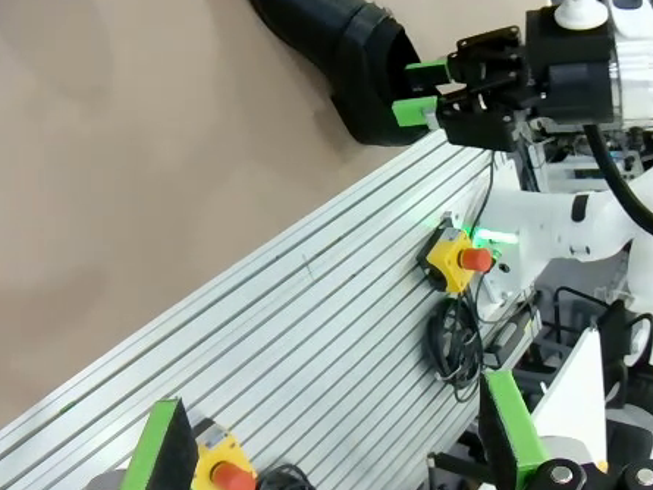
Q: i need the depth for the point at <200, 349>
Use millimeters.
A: 601 mm
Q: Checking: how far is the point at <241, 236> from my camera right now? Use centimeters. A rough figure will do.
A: 47 cm
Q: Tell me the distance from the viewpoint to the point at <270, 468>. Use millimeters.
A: 681 mm
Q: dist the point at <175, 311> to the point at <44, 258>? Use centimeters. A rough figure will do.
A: 24 cm
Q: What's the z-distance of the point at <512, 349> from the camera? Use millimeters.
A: 1022 mm
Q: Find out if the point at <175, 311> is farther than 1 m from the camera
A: No
